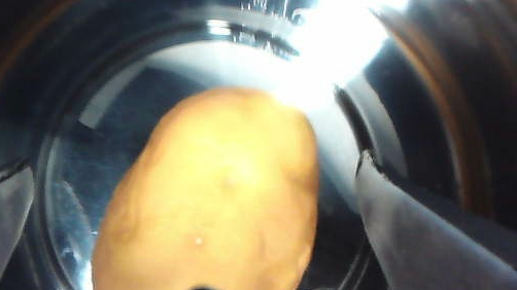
The potato at pixel (213, 210) closer than 3 cm to the fingertips? Answer yes or no.
yes
